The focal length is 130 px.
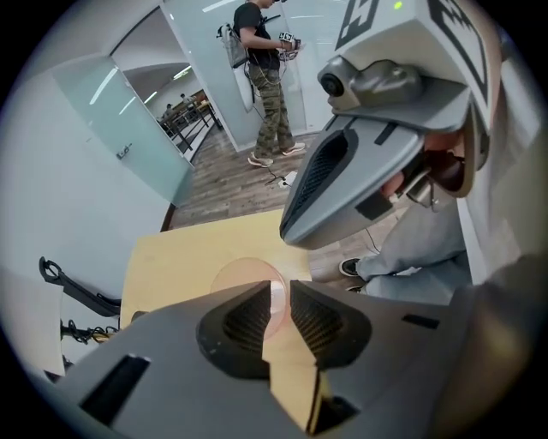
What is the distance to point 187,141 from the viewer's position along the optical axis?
233.8 cm

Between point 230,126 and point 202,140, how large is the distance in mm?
1592

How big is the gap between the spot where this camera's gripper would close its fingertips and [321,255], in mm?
874

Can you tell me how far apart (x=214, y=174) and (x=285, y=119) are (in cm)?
121.8

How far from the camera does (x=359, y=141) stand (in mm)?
82

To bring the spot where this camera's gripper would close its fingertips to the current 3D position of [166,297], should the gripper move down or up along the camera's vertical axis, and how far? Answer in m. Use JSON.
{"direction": "down", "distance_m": 0.123}

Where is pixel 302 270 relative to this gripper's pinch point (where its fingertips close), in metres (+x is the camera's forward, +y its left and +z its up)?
(0.082, -0.037, -0.029)

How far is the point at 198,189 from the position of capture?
1665 mm

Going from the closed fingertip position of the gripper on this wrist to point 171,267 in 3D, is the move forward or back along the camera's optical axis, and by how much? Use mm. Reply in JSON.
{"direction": "forward", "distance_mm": 138}

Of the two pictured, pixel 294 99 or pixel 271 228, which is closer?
pixel 271 228

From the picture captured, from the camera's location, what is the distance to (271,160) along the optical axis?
1481mm

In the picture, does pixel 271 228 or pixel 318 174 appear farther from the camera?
pixel 271 228

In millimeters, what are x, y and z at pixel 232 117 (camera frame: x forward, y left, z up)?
(1413, 555, 1339)

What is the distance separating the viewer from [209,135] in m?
2.801

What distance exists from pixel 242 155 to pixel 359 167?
6.639 feet

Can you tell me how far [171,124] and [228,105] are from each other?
1.782 metres

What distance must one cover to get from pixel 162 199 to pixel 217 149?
4.566 feet

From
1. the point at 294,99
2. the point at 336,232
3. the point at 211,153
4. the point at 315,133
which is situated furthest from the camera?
the point at 211,153

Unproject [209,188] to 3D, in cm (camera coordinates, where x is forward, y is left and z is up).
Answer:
(160.5, 87.5, 40.8)

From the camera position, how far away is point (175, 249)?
271 mm

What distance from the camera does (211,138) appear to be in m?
2.606

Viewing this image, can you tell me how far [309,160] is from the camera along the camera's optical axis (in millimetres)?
122

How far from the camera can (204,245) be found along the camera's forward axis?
0.258 meters

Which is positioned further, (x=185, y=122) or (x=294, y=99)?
(x=185, y=122)

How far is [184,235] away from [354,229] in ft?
1.157

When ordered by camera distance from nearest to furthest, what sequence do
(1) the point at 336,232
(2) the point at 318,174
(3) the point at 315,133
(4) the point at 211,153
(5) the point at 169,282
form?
(1) the point at 336,232 < (2) the point at 318,174 < (5) the point at 169,282 < (3) the point at 315,133 < (4) the point at 211,153

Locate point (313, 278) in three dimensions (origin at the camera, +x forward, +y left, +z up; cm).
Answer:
(82.5, -27.4, -41.6)
